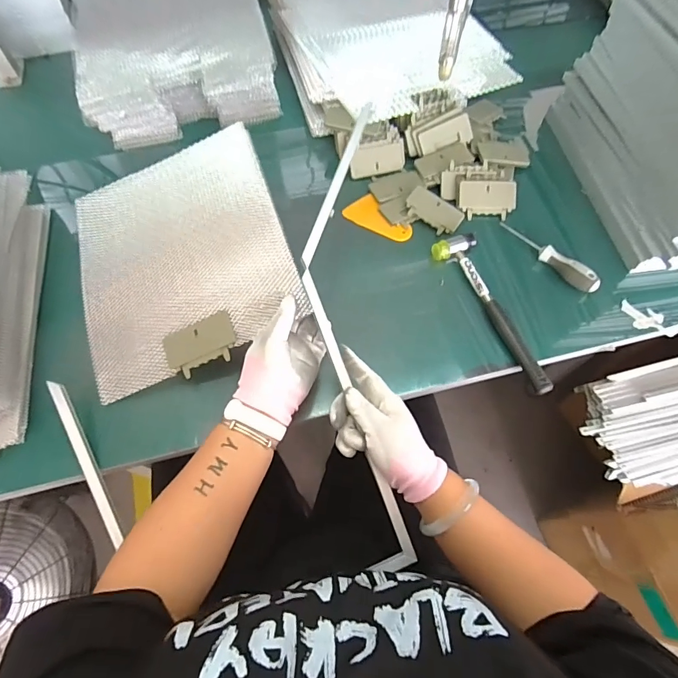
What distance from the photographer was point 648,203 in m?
0.549

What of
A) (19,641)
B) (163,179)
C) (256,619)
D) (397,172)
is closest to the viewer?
(256,619)

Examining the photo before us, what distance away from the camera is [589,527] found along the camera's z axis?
900 millimetres

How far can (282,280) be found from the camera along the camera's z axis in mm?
484

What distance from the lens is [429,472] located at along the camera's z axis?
0.429 m

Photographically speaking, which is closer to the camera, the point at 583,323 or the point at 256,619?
the point at 256,619

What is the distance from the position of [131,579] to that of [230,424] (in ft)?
0.499

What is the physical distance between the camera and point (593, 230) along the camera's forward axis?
26.52 inches

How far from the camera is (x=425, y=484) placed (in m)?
0.424

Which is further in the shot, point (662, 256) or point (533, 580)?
point (662, 256)

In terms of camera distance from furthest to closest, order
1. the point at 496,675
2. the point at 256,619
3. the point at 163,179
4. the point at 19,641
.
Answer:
1. the point at 163,179
2. the point at 19,641
3. the point at 256,619
4. the point at 496,675

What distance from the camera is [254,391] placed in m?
0.438

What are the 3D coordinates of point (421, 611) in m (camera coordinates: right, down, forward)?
(0.056, 0.185, 0.288)

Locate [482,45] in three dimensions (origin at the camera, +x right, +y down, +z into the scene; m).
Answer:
(0.234, -0.479, 0.690)

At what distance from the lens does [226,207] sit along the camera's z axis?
21.75 inches

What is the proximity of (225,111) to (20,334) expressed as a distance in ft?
1.503

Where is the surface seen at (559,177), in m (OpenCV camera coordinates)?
(0.380, -0.277, 0.728)

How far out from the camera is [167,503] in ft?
1.294

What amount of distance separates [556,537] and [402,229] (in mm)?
899

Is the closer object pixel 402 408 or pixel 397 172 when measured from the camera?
pixel 402 408

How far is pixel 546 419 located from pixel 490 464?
20.0 cm

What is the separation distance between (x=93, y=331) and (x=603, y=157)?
74.0cm

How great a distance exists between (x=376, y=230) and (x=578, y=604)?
0.495m
